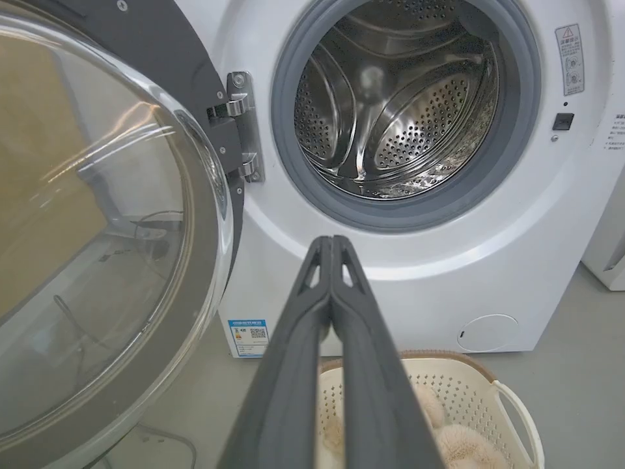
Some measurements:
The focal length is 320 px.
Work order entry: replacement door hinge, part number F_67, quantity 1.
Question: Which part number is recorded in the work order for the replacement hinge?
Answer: The part number recorded in the work order is F_67.

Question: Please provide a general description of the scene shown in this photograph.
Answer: A front-loading appliance with a perforated metal drum stands open on a grey floor, its round transparent panel swung out to the left. In front of it is a perforated basket holding soft, fluffy items. The closed jaws of a gripper extend into the view from the bottom.

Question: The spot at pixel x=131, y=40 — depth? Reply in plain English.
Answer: From where the picture was taken, the spot at pixel x=131, y=40 is about 0.245 meters away.

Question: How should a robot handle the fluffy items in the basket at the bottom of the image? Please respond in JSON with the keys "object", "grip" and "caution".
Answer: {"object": "fluffy item in the basket", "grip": "Open the jaws, pinch a fold of the soft material gently and lift it straight up.", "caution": "Avoid catching the rim or handle of the basket with the jaws."}

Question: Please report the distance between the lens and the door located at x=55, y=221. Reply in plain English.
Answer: Looking through the camera, the door located at x=55, y=221 is about 0.233 meters away.

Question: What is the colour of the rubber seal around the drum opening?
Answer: Grey

